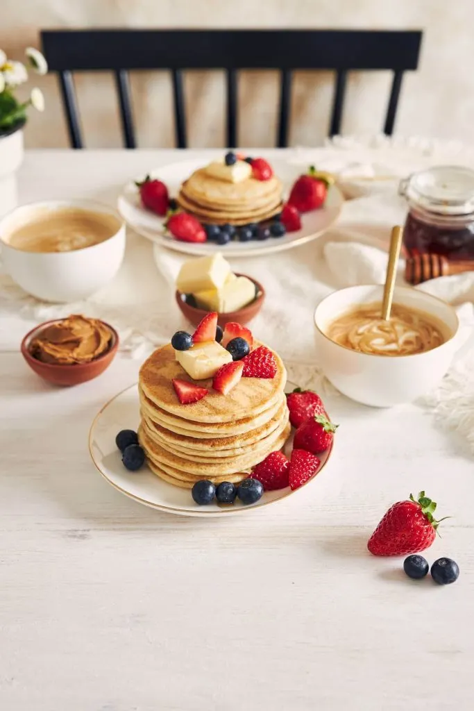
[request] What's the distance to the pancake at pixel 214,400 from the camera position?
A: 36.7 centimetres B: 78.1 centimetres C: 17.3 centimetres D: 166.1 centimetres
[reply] B
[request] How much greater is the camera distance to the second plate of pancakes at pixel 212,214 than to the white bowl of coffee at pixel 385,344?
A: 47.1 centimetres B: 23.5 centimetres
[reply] B
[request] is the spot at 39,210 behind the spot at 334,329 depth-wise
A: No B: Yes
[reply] B
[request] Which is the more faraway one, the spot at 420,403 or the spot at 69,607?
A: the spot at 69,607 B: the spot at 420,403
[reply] B
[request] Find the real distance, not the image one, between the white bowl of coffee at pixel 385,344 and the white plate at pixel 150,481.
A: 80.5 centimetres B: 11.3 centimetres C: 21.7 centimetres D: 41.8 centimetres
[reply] C
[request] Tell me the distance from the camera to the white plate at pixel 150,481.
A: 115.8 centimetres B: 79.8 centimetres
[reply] B
